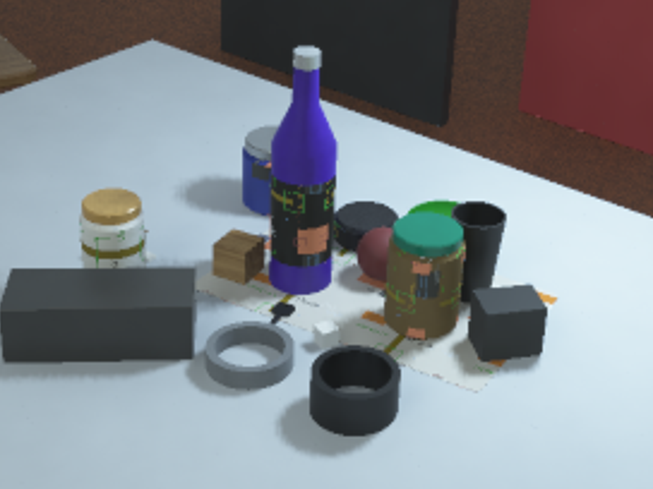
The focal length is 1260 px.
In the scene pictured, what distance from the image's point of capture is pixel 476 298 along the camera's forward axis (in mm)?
1427

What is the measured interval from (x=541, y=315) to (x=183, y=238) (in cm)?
49.3

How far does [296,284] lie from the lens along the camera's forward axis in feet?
5.035

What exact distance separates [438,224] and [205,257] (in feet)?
1.072

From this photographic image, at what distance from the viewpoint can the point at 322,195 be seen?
148.1cm

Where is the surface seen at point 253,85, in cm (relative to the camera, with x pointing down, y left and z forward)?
(-26.0, 11.8, 208.0)

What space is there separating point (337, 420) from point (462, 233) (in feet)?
0.872

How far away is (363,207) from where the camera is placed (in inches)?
65.49

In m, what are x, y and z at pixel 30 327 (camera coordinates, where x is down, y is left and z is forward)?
(0.086, 0.309, 1.391)

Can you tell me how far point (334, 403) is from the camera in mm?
1302

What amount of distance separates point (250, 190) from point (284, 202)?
21.6 cm

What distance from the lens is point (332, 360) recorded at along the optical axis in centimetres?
136.1

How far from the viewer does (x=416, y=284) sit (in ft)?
4.666

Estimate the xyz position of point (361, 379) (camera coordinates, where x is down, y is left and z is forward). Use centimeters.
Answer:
(14.7, -3.8, 138.4)

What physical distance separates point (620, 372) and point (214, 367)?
0.454m

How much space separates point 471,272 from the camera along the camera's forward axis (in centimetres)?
150.7

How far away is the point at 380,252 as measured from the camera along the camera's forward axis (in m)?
1.533
